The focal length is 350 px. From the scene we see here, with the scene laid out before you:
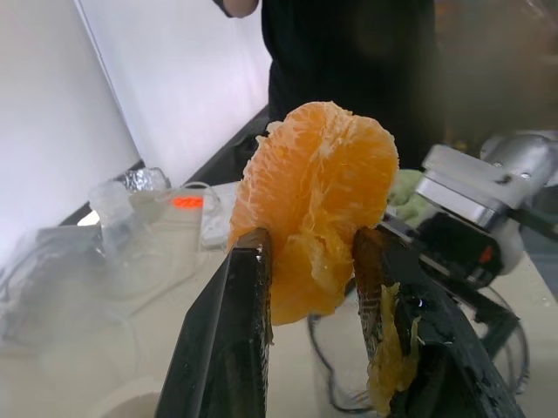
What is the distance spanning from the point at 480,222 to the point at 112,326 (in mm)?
471

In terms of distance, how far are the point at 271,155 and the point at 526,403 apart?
38.4 cm

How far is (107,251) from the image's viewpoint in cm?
50.6

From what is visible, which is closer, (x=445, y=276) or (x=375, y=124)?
(x=375, y=124)

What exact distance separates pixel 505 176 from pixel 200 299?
15.2 centimetres

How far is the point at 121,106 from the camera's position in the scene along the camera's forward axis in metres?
0.971

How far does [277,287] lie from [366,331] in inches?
1.12

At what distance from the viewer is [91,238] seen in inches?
21.87

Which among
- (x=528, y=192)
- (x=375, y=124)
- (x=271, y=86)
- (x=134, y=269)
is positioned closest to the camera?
(x=375, y=124)

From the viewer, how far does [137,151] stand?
1052mm

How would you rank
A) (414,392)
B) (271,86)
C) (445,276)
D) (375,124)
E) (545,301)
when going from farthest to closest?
1. (271,86)
2. (545,301)
3. (445,276)
4. (375,124)
5. (414,392)

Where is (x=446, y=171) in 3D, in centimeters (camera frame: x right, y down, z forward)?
(8.5, -2.0, 17.0)

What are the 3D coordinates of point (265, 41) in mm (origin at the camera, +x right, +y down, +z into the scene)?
(-23, -393, 796)

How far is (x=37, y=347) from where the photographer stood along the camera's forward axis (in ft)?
1.508

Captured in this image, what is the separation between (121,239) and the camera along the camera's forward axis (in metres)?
0.516

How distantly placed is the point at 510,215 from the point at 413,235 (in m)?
0.056

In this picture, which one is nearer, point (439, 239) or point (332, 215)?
point (332, 215)

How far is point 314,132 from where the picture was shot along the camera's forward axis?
9.4cm

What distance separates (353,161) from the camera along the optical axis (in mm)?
93

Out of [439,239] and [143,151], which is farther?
[143,151]

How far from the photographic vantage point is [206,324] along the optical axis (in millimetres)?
64

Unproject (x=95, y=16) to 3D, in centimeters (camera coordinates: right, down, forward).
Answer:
(-45.7, -49.6, 86.9)
